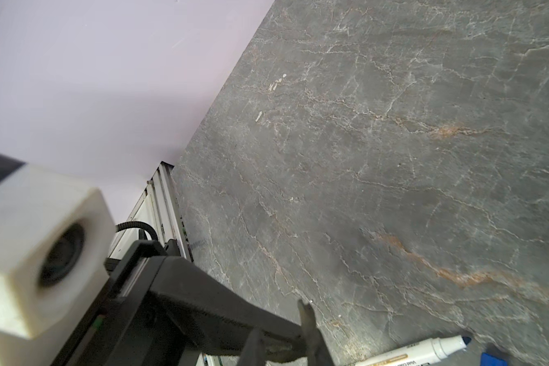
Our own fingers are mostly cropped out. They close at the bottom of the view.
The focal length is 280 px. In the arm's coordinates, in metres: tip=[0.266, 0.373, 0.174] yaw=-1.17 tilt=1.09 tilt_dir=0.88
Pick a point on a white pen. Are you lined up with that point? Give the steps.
White pen: pixel (430, 351)
Spot straight below the gripper: (426, 332)
Gap right in the image ≈ 0.004 m
Gap up in the image ≈ -0.010 m
Image right, in the arm's axes = (cos(yaw), sin(yaw)) = (cos(-1.17), sin(-1.17)) = (0.390, -0.921)
Image up, in the arm's axes = (-sin(yaw), cos(yaw)) = (0.921, 0.390)
Move = gap right × image right + gap up × image up = 0.004 × (0.390, -0.921) + (-0.010) × (0.921, 0.390) = (-0.008, -0.008) m
Goal = tip + move = (0.266, 0.373) + (-0.008, -0.008) = (0.258, 0.365) m
Distance to move = √((-0.008)² + (-0.008)²) = 0.011 m
Lined up (within 0.02 m)? 0.011 < 0.02, so yes
